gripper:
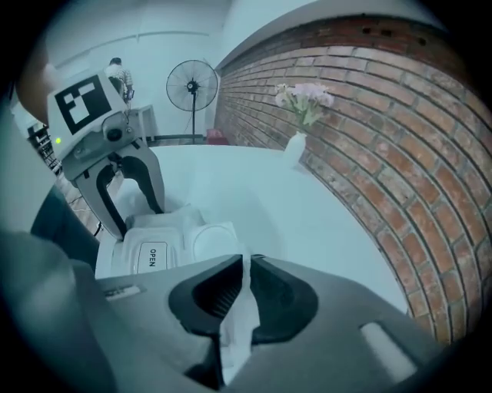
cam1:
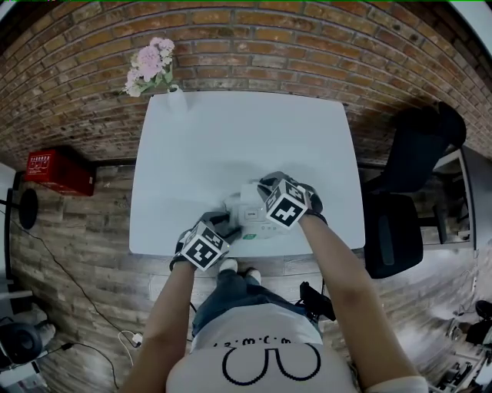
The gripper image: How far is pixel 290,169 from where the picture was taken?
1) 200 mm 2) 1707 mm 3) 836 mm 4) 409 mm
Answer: 4
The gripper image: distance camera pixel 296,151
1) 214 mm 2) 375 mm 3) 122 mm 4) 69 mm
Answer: 2
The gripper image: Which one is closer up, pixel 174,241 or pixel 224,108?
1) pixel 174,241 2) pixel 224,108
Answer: 1
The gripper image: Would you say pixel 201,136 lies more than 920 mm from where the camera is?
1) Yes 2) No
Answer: 1
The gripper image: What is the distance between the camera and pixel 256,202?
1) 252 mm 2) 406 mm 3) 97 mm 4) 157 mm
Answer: 1
